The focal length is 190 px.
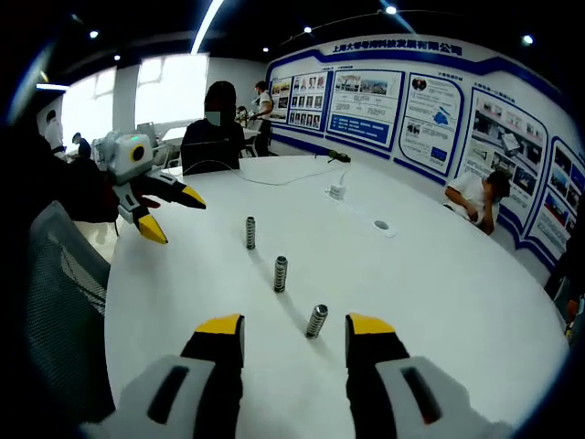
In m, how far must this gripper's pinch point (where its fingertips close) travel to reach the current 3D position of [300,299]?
0.128

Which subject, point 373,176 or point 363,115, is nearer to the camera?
point 373,176

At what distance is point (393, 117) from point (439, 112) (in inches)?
23.16

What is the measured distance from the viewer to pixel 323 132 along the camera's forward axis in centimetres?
278.2

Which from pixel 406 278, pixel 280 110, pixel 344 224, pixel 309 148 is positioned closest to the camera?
pixel 406 278

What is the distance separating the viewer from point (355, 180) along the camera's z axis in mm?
760

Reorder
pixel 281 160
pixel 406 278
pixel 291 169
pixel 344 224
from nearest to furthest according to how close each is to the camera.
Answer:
pixel 406 278 < pixel 344 224 < pixel 291 169 < pixel 281 160

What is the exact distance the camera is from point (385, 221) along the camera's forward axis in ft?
1.567

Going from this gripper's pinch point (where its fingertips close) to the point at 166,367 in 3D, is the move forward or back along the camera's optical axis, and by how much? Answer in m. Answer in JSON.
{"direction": "back", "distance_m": 0.080}

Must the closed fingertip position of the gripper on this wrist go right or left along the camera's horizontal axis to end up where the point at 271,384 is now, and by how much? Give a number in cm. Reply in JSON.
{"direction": "left", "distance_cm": 2.8}

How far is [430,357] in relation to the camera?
166mm

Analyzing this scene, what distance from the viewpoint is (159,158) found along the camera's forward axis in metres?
1.799

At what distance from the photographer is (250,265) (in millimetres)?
291

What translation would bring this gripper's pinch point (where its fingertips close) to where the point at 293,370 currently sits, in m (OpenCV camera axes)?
(-0.006, 0.091, 0.036)

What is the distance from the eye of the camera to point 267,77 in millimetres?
3677

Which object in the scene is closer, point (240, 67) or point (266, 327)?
point (266, 327)

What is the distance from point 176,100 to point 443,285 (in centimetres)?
491.3

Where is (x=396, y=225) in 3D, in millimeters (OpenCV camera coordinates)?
(273, -2, 472)

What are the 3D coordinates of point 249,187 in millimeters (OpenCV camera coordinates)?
(-137, -118, 560)

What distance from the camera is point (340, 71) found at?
210.7 cm

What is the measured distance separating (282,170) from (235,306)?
61.7 cm

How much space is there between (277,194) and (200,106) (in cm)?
442.2

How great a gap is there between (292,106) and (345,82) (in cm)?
133.9

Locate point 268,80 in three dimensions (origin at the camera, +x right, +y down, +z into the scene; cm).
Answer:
(-66.3, -356.6, 367.2)

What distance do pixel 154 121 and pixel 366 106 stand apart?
420.6 cm

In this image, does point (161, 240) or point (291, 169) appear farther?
point (291, 169)

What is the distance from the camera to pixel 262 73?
144.32 inches
